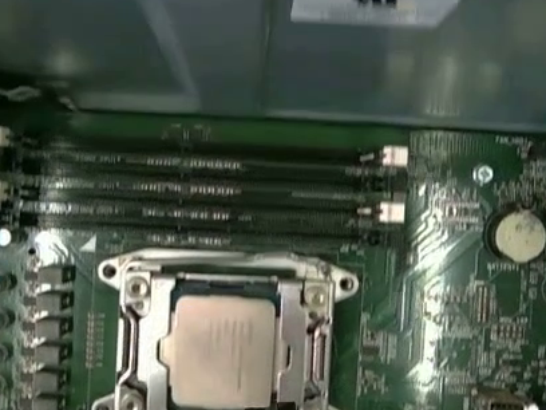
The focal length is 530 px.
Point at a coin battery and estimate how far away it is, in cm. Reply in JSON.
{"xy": [518, 236], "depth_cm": 20.5}
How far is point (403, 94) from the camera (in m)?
0.166
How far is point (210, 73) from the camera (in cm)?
15.5
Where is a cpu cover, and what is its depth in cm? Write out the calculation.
Pixel: (137, 345)
Opposite edges: (118, 344), (330, 356)
Apparent size = √((330 - 118)² + (356 - 344)²) = 212 px
Physical size ≈ 8.3 cm
Distance from the camera = focal length · physical size / apparent size = 530 · 8.3 / 212 = 20.8 cm
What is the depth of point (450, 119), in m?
0.198
